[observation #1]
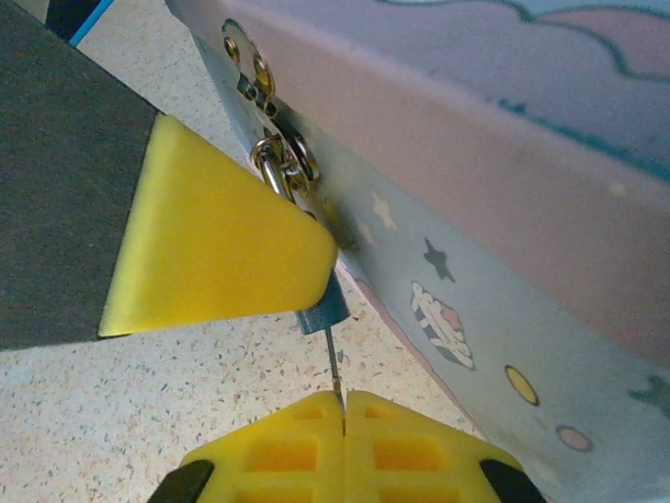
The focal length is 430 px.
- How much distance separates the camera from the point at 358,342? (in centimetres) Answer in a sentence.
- It's 16.8 cm away.
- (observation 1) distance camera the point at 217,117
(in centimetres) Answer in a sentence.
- It's roughly 28.5 cm from the lens.
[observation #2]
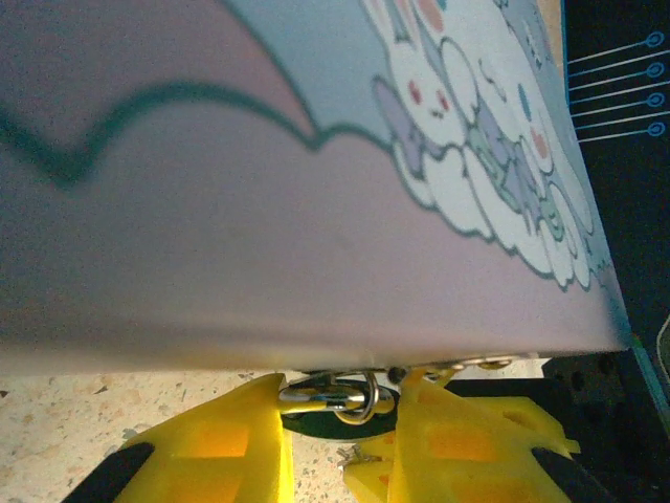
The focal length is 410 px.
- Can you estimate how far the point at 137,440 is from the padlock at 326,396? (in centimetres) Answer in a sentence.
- I'd say 3.3 cm.
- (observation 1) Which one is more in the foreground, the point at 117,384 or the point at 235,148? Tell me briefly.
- The point at 117,384, it seems.
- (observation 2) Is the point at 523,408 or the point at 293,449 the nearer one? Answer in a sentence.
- The point at 293,449 is nearer the lens.
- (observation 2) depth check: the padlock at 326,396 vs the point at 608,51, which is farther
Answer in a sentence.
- The point at 608,51, it's more distant.
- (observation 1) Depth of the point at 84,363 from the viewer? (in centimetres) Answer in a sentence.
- It's about 24.6 cm away.
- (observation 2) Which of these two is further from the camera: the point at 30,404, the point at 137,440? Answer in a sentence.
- I think the point at 30,404.
